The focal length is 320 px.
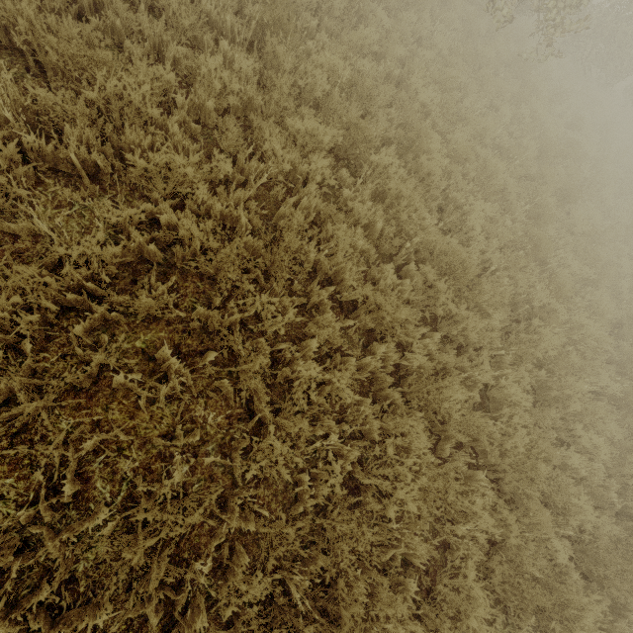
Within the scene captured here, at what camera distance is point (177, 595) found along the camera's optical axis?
245cm

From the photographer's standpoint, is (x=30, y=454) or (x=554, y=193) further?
(x=554, y=193)

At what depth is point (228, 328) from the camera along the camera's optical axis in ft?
11.1

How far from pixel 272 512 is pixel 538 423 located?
4410mm

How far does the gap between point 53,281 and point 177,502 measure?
2.01m

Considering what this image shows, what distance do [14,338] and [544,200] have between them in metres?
9.16

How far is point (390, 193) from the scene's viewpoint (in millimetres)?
4676

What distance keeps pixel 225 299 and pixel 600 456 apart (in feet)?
21.0

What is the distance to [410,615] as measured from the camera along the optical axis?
3.00 metres

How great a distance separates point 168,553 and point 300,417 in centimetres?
140

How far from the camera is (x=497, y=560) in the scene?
11.9 ft

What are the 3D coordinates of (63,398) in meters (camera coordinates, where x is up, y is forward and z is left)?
(-0.66, 2.56, 2.04)

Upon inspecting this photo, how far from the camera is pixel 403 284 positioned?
4.58m

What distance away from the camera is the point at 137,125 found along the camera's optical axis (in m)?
3.32

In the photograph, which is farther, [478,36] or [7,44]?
[478,36]

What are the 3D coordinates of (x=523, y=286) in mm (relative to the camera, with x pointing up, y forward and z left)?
(559, 5867, -3841)

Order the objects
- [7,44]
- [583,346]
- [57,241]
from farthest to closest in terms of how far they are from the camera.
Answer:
[583,346] > [7,44] > [57,241]

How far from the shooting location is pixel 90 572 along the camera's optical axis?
2.31 metres

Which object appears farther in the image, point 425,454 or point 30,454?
point 425,454

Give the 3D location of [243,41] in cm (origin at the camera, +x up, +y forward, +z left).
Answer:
(432, 496, 114)

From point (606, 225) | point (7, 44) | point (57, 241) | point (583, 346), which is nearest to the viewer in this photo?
point (57, 241)

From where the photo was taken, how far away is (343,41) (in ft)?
18.3

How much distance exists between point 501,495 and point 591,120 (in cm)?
1649
